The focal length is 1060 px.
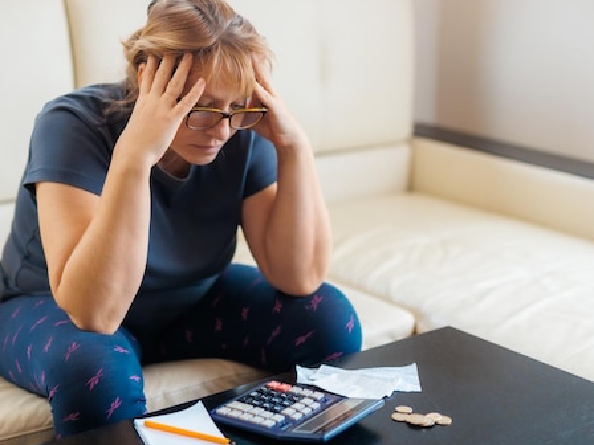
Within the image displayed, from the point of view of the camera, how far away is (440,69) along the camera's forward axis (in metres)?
3.36

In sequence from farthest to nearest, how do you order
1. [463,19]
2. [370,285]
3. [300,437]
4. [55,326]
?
[463,19]
[370,285]
[55,326]
[300,437]

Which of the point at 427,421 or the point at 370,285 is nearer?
the point at 427,421

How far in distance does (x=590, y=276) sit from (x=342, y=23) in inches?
37.3

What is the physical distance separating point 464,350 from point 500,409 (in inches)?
9.1

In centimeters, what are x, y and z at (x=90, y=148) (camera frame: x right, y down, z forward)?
(-32, -11, 163)

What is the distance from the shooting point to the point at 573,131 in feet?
9.63

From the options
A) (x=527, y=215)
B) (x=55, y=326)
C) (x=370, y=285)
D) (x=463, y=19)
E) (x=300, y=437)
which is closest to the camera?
(x=300, y=437)

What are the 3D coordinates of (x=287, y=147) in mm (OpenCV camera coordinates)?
(-17, -124, 1755)

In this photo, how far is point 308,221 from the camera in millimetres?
1800

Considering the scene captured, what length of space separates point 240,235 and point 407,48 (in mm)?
743

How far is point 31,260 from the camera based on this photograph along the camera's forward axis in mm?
1763

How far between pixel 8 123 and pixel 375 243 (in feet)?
2.86

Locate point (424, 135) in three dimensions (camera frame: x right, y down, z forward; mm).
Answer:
(361, -245, 2999)

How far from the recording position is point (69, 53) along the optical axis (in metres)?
2.31

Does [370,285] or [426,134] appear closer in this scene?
[370,285]

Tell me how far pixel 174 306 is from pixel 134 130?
1.32 feet

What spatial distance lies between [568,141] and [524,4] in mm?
409

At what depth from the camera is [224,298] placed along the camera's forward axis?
1.88 metres

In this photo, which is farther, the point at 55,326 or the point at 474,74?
the point at 474,74

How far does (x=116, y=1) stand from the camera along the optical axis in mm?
2347

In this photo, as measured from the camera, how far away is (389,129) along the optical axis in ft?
9.55

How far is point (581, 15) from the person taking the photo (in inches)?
112
